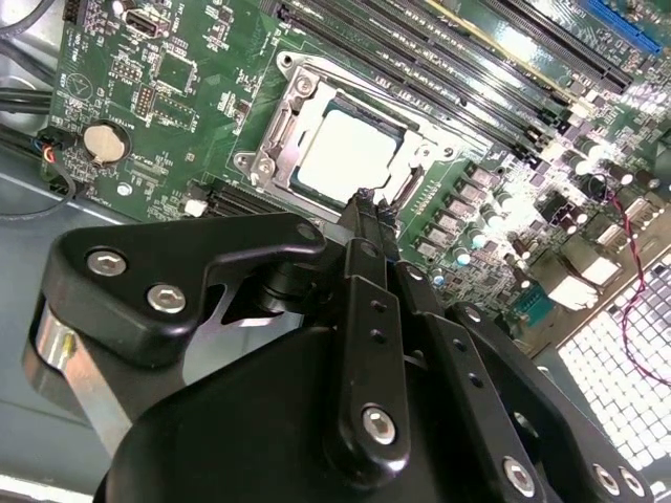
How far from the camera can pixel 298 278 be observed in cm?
10.9

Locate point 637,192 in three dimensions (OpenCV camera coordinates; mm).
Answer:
(165, -31, 223)

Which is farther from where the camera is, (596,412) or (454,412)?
(596,412)

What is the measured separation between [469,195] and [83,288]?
199 millimetres

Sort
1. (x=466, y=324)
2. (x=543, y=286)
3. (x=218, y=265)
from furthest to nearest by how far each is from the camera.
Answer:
1. (x=543, y=286)
2. (x=466, y=324)
3. (x=218, y=265)

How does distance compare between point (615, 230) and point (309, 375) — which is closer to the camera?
point (309, 375)

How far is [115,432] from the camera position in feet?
0.205

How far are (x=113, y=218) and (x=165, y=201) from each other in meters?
0.031

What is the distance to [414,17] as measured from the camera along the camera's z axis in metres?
0.183

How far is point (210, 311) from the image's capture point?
9.2 cm

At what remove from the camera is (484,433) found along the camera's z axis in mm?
69

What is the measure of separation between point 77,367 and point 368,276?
0.067 meters

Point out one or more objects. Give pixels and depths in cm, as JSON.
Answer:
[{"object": "cpu", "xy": [345, 153], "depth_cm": 21.1}, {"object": "cover", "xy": [275, 130], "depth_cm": 20.8}]

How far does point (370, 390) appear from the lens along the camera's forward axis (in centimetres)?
6.9

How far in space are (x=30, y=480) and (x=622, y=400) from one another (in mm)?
243

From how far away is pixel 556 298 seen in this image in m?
0.236

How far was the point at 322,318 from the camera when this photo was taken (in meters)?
0.100

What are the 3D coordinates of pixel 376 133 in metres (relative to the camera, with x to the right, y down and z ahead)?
(0.021, -0.057, 0.206)
